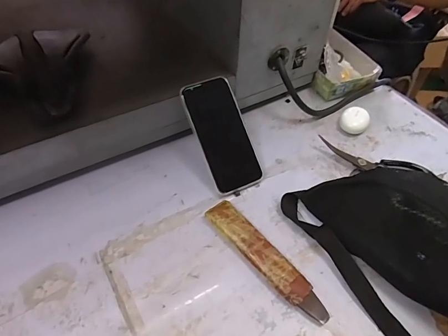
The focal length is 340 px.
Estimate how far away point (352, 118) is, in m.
0.565
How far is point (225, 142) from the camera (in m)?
0.489
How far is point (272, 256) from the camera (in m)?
0.409
